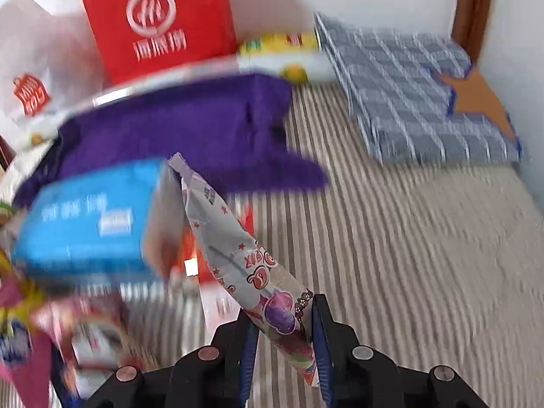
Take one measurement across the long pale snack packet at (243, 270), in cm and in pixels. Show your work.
Physical size ≈ 2.1 cm
Opposite edges: (224, 288), (266, 251)
Apparent size = √((266 − 224)² + (288 − 251)²) = 56 px
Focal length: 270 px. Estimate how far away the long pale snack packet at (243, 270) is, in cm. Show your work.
Depth = focal length × physical size / apparent size = 270 × 2.1 / 56 = 10.1 cm
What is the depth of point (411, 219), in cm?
22.0
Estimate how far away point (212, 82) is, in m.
0.330
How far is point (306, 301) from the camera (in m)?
0.108
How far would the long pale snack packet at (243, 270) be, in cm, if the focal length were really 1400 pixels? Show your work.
Depth = focal length × physical size / apparent size = 1400 × 2.1 / 56 = 52.5 cm
